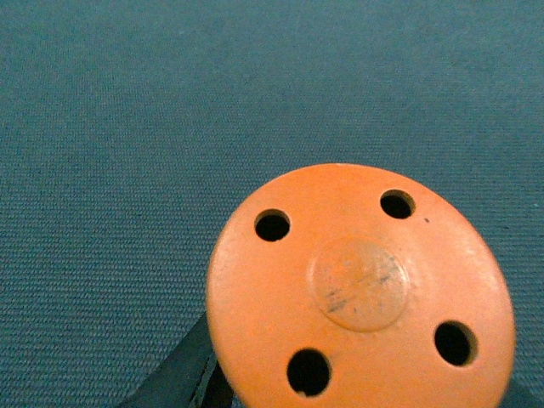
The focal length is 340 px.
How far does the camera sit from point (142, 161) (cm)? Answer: 17.7 cm
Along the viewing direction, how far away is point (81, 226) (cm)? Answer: 15.6 cm
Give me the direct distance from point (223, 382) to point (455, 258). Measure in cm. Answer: 5.4 cm
